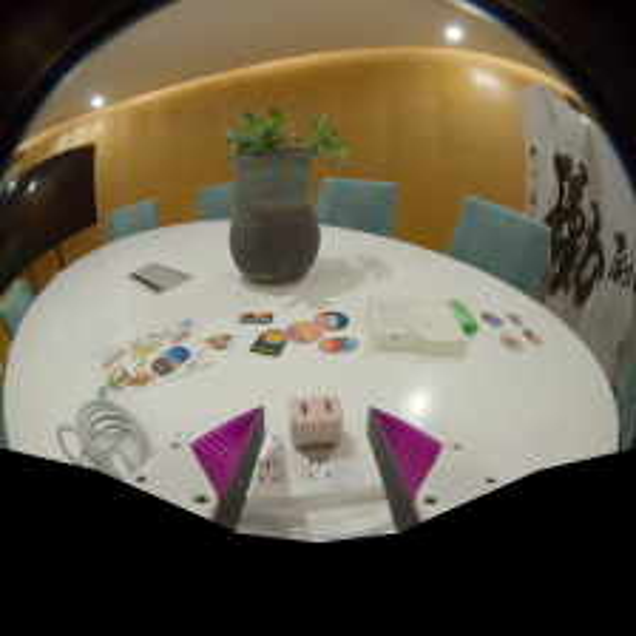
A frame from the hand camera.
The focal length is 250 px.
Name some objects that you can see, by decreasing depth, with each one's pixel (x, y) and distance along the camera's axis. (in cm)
- teal chair: [214, 200], 143.2 cm
- teal chair: [342, 203], 134.0 cm
- teal chair: [123, 222], 128.4 cm
- teal chair: [489, 237], 86.8 cm
- gray notebook: [157, 279], 57.8 cm
- gray ceramic vase: [273, 222], 43.2 cm
- colorful round sticker: [327, 322], 41.3 cm
- colorful round sticker: [305, 330], 39.3 cm
- colorful round sticker: [506, 339], 36.2 cm
- colorful round sticker: [330, 344], 36.2 cm
- sticker sheet: [174, 350], 34.0 cm
- green plant: [254, 137], 32.8 cm
- white power strip: [174, 472], 7.2 cm

